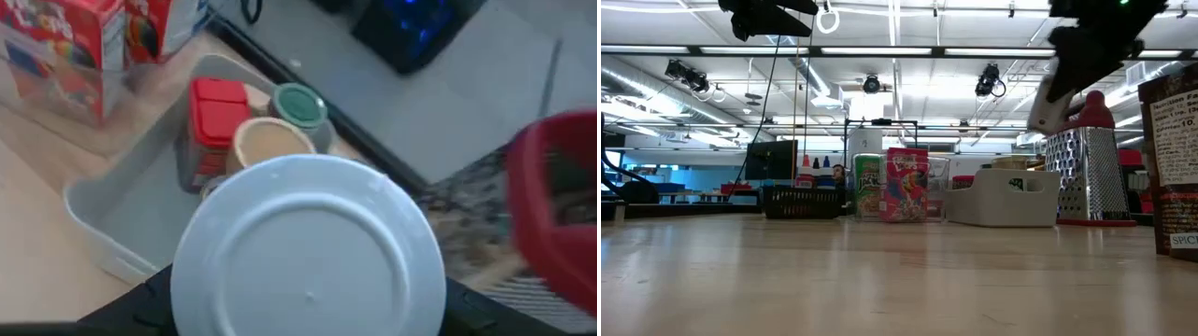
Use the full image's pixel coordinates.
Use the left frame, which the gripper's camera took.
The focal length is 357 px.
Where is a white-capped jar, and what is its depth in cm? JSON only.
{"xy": [308, 283], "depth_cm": 5.9}
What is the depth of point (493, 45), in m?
3.140
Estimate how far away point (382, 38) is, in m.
2.297
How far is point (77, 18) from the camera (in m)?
0.238
